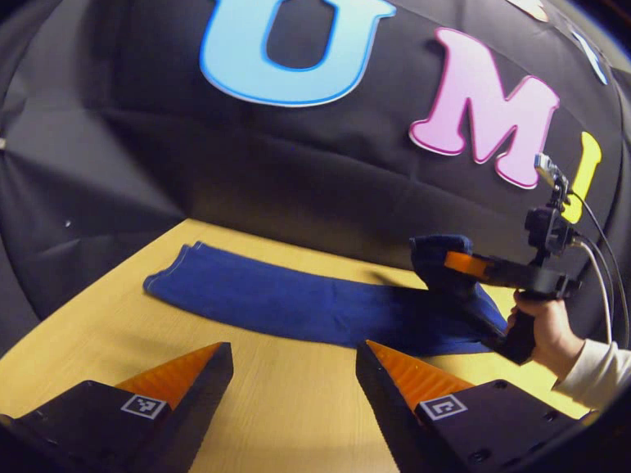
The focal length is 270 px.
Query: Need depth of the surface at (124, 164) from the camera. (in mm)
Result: Maybe 423 millimeters.
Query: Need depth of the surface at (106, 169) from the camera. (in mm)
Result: Maybe 391 millimeters.
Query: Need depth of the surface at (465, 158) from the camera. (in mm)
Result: Maybe 433 millimeters.
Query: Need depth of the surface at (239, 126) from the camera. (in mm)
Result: Maybe 416 millimeters.
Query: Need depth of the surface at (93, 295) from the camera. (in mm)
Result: Maybe 291 millimeters.
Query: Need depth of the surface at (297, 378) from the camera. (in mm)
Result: Maybe 289 millimeters.
